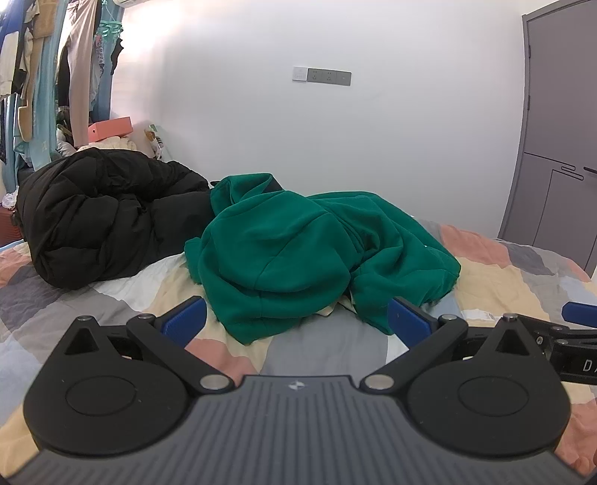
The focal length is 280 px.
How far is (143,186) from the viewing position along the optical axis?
2.076 feet

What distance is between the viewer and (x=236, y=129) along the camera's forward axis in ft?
5.34

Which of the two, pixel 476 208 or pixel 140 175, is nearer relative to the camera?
pixel 140 175

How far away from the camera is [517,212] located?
1590 mm

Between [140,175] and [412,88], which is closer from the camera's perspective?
[140,175]

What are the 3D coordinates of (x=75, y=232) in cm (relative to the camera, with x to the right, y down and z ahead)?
(-40.4, -1.4, 37.7)

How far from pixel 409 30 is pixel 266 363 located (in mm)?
1912

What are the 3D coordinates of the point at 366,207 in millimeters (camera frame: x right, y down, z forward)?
(126, -64, 535)

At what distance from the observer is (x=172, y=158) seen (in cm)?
170.3

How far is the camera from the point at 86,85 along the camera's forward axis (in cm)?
88.9

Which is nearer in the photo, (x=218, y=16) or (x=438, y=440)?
(x=438, y=440)

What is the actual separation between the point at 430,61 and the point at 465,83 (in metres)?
0.28

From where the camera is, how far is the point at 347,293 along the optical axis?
0.46m

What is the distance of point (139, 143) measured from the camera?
1576mm

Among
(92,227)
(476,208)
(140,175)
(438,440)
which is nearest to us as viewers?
(438,440)

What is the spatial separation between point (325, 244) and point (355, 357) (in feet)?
0.57

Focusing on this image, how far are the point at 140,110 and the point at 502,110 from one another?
100.44 inches

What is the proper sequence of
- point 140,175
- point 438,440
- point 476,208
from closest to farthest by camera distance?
point 438,440, point 140,175, point 476,208

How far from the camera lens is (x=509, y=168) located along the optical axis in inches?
62.24

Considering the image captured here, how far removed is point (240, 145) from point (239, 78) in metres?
0.44

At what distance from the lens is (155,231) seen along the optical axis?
533mm

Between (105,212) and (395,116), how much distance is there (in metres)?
1.62

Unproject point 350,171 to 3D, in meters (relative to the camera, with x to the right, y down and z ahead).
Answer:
(0.300, -0.430, 1.691)
